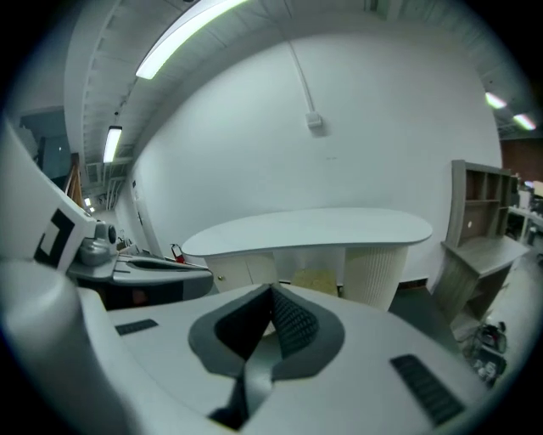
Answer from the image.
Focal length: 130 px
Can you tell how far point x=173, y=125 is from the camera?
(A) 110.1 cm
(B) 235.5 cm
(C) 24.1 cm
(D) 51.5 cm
A
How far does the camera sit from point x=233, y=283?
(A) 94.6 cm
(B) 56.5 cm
B
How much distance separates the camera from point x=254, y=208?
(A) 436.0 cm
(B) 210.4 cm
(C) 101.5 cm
C
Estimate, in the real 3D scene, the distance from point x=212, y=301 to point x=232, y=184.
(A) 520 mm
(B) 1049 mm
B
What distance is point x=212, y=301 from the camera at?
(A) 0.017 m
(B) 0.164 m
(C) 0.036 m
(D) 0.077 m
D
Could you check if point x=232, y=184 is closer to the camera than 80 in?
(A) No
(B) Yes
B
